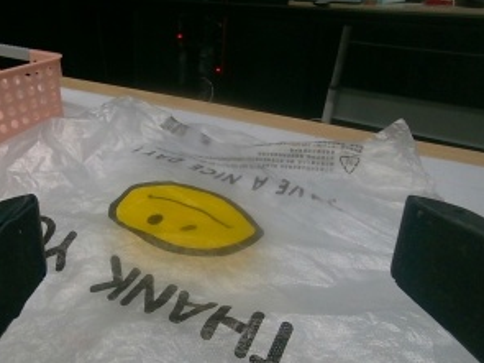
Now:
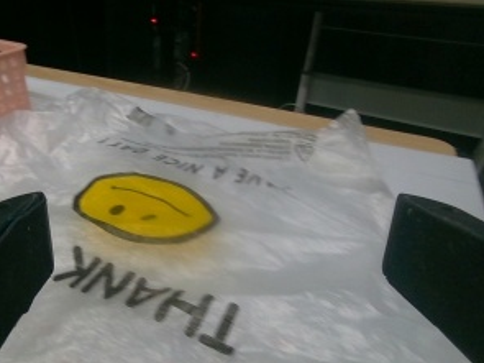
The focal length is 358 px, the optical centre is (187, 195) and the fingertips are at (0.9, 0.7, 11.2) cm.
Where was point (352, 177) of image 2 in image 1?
[403, 190]
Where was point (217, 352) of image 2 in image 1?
out of view
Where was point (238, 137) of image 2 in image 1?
[278, 147]
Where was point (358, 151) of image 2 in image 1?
[409, 163]
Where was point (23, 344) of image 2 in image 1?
[61, 358]
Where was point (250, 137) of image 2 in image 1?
[290, 147]
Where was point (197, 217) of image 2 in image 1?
[239, 229]
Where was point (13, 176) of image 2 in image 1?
[49, 183]
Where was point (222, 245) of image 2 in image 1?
[268, 259]
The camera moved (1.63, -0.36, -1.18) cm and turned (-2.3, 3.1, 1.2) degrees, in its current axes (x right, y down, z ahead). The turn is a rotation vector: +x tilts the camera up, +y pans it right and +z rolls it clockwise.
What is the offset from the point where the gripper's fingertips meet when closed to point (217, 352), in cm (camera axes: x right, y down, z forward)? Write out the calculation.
Same point in image 1: out of view, so can't triangulate
Depth by eye ≈ 18.1 cm
Right of the camera = (x - centre x) · depth / focal length = (217 - 187) · 18.1 / 358 = 1.5 cm
Down from the camera = (y - centre y) · depth / focal length = (352 - 195) · 18.1 / 358 = 7.9 cm
From the fingertips = (right, down, depth) - fingertips = (1.5, 7.9, 18.1) - (0.9, 0.7, 11.2) = (0.6, 7.2, 6.9) cm
Between the fingers? no
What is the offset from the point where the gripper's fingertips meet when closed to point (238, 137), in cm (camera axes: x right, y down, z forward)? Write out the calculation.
Same point in image 1: (278, 147)
Lens distortion: small
With the camera's turn undone = (278, 147) rotated by (2.3, -3.1, -1.2) degrees = (257, 131)
Parallax in x = 257 - 238 = 19 px
Pixels from centre = 257 - 187 = 70 px
Depth = (focal length · move right - pixels from centre · move ahead) / parallax = (358 · 1.63 - 70 · (-1.18)) / 19 = (583.54 - (-82.6)) / 19 = 666.14 / 19 = 35.1 cm
Right of the camera = (x - centre x) · depth / focal length = (238 - 187) · 35.1 / 358 = 5.0 cm
Down from the camera = (y - centre y) · depth / focal length = (137 - 195) · 35.1 / 358 = -5.7 cm
From the fingertips = (right, down, depth) - fingertips = (5.0, -5.7, 35.1) - (0.9, 0.7, 11.2) = (4.1, -6.4, 23.9) cm
Between the fingers? no
